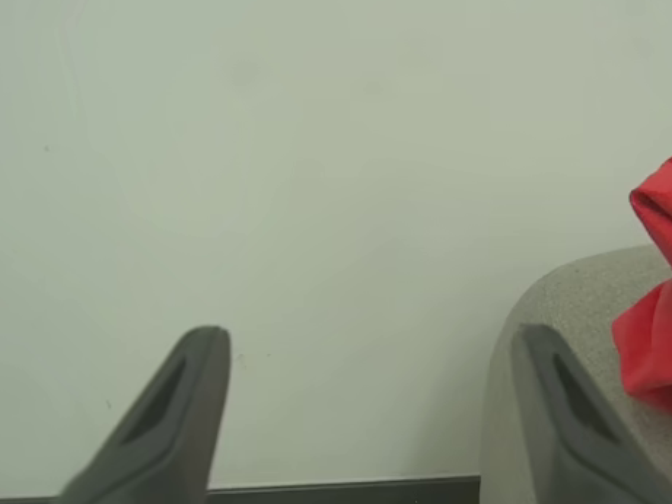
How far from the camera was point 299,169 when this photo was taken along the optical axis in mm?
559

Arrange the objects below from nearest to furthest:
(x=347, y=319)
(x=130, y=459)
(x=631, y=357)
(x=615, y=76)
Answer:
(x=130, y=459)
(x=631, y=357)
(x=615, y=76)
(x=347, y=319)

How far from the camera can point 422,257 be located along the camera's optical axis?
0.582 m

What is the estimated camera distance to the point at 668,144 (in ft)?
1.711

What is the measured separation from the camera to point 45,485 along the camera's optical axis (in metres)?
0.732

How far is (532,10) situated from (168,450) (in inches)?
18.60

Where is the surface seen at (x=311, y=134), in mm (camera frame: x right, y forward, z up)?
(-18, 546, 88)

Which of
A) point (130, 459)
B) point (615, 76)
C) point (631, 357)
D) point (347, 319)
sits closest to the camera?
point (130, 459)

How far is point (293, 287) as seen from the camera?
606 millimetres

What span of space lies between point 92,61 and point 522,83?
315 mm

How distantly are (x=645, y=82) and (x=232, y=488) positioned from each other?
53.3 centimetres

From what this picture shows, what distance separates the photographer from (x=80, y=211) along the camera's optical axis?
0.592 m

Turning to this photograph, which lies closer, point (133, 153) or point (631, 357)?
point (631, 357)

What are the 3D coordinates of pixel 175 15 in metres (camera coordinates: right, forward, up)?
(-0.112, 0.516, 0.166)

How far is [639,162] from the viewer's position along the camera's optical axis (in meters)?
0.530

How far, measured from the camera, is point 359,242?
0.582m

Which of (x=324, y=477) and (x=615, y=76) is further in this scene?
(x=324, y=477)

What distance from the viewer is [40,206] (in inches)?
23.34

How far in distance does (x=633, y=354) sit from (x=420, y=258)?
11.25 inches

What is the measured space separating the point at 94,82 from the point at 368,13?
21.0 cm

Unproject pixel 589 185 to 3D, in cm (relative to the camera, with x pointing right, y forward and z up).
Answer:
(19.8, 54.2, 5.1)

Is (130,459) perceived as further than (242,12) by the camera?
No

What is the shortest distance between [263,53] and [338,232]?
0.151 metres
